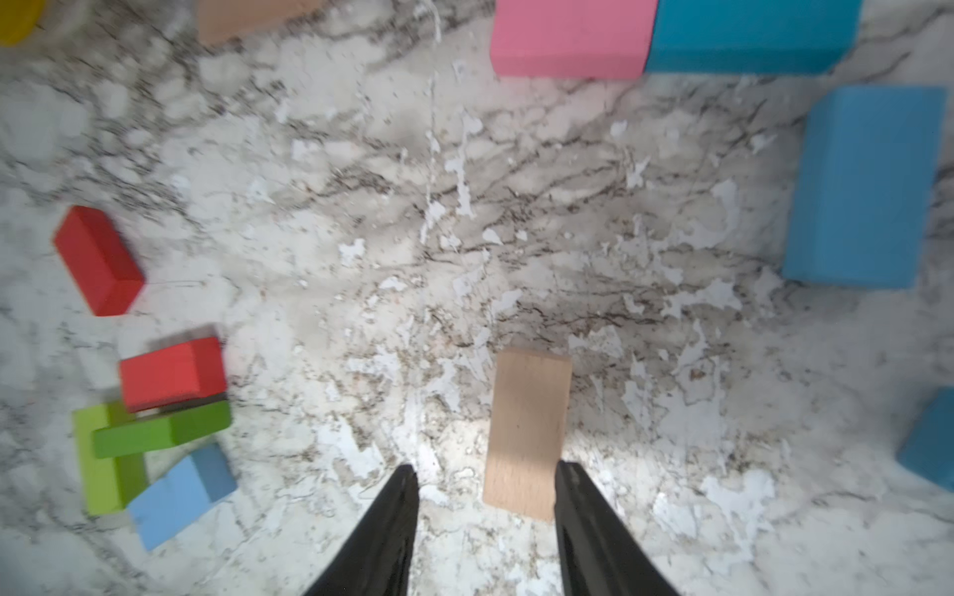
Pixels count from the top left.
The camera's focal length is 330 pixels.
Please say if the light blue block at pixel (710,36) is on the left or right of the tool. Hmm, right.
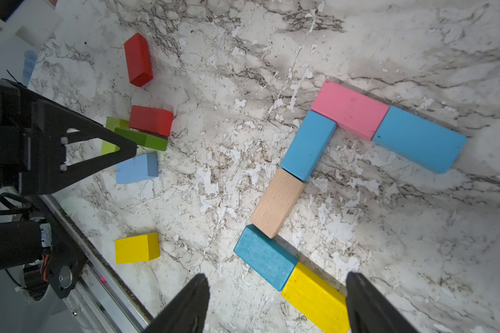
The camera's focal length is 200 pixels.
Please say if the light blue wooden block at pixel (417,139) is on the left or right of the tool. Hmm, right.
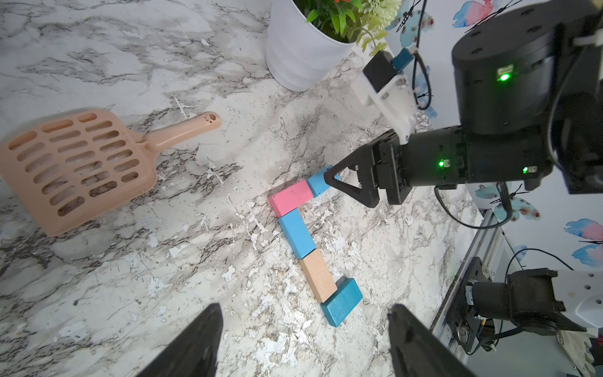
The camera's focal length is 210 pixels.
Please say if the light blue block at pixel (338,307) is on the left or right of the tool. Hmm, right.
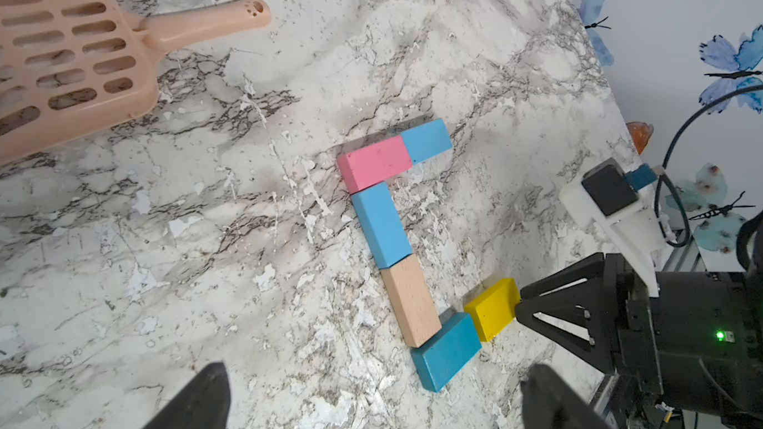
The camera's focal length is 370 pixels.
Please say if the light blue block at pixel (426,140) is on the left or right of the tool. Hmm, right.
